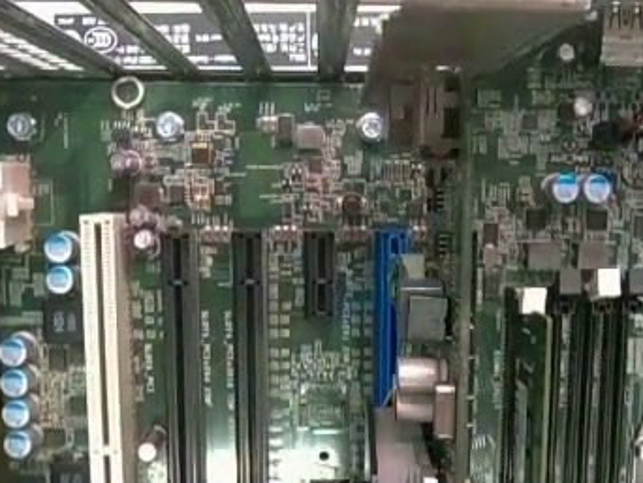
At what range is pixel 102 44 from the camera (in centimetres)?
17.1

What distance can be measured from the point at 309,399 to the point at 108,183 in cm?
8.7

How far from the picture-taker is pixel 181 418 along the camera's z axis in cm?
22.1

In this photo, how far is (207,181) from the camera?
21.9 cm

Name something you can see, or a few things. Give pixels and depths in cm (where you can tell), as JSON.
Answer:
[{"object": "gpu", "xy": [414, 438]}, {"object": "motherboard", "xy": [271, 156], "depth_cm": 21.8}]

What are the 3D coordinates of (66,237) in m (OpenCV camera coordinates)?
(-0.072, -0.001, 0.213)

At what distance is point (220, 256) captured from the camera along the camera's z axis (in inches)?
8.67

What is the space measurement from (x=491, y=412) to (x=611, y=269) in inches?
2.21

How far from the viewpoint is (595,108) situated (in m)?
0.216

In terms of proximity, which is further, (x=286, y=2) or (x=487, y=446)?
(x=487, y=446)

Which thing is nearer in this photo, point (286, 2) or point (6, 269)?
point (286, 2)

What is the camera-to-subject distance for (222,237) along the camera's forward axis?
0.720ft

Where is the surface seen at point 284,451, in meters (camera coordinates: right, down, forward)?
(-0.011, 0.064, 0.223)

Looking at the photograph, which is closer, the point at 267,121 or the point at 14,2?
the point at 14,2

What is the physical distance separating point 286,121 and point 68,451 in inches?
4.65

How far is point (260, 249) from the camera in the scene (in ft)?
0.708

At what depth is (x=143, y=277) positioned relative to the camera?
0.220 metres

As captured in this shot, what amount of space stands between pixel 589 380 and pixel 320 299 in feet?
0.279
